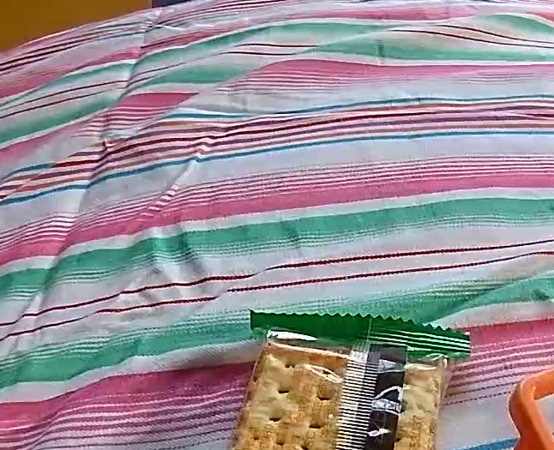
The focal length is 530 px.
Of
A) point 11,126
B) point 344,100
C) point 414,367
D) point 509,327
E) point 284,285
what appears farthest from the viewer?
point 11,126

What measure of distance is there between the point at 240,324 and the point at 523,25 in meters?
0.29

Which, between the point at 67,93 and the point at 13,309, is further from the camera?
the point at 67,93

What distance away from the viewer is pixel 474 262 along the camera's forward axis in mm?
167

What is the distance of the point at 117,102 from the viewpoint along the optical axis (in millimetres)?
278

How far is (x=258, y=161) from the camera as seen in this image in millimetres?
220

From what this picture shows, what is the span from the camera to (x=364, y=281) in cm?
16.6

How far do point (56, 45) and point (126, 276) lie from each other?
27.1cm

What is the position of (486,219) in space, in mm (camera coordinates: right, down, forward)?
(75, -5, 182)

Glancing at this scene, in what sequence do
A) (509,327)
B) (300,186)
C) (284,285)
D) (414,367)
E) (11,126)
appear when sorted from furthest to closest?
(11,126), (300,186), (284,285), (509,327), (414,367)

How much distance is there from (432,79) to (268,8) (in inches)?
5.72

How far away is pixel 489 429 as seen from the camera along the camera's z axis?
0.12 metres

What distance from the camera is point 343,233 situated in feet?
0.60

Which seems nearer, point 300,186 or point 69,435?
point 69,435

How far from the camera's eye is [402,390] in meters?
0.12

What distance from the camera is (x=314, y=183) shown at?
0.21 meters

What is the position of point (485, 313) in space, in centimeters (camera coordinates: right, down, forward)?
(6.3, 2.5, 15.0)

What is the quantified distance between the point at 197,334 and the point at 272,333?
0.03 m

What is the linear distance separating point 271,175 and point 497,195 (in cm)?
8.8

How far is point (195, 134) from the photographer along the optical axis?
24.0cm

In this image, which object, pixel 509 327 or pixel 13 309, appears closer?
pixel 509 327

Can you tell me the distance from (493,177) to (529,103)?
0.233 ft

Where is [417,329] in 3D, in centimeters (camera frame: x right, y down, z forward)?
(3.7, 2.7, 13.4)
